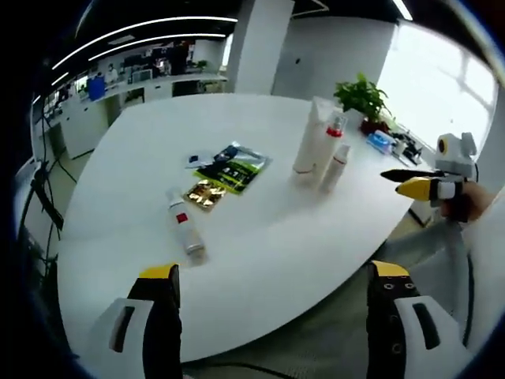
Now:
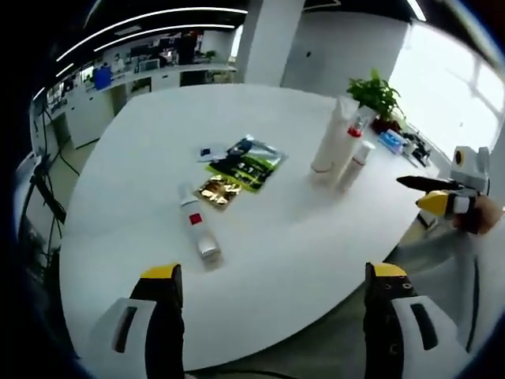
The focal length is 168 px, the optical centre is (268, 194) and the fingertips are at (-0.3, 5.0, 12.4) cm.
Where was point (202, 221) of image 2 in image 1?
[187, 220]
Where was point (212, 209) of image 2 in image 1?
[199, 211]
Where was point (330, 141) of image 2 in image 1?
[309, 143]
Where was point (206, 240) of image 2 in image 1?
[191, 237]
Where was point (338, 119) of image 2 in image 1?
[316, 121]
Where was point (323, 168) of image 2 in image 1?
[305, 169]
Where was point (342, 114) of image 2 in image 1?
[319, 116]
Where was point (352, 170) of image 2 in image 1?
[334, 169]
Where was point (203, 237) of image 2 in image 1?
[188, 235]
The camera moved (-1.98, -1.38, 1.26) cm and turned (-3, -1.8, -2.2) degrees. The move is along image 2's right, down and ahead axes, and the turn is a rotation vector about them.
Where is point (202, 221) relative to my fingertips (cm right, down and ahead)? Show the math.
Same point in image 1: (187, 220)
Lens distortion: small
Corrected for the turn = (187, 220) rotated by (3, 1.8, 2.2) degrees = (193, 208)
Disparity in y = 208 - 221 = -13 px
Pixels from centre = 208 - 194 = 14 px
Depth = (focal length * move down - pixels from centre * move ahead) / disparity = (168 * (-1.38) - 14 * 1.26) / (-13) = (-231.84 - 17.64) / (-13) = -249.48 / (-13) = 19.2 cm
Right of the camera ≈ -8.1 cm
Down from the camera ≈ 3.3 cm
From the fingertips = (right, down, depth) - fingertips = (-8.1, 3.3, 19.2) - (-0.3, 5.0, 12.4) = (-7.8, -1.7, 6.8) cm
Between the fingers? no
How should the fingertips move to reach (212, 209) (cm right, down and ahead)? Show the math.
Same point in image 1: (199, 211)
Lens distortion: small
Corrected for the turn = (199, 211) rotated by (3, 1.8, 2.2) degrees = (205, 199)
Disparity in y = 199 - 209 = -10 px
Pixels from centre = 199 - 194 = 5 px
Depth = (focal length * move down - pixels from centre * move ahead) / disparity = (168 * (-1.38) - 5 * 1.26) / (-10) = (-231.84 - 6.3) / (-10) = -238.14 / (-10) = 23.8 cm
Right of the camera ≈ -8.2 cm
Down from the camera ≈ 2.2 cm
From the fingertips = (right, down, depth) - fingertips = (-8.2, 2.2, 23.8) - (-0.3, 5.0, 12.4) = (-7.9, -2.8, 11.4) cm
Between the fingers? no
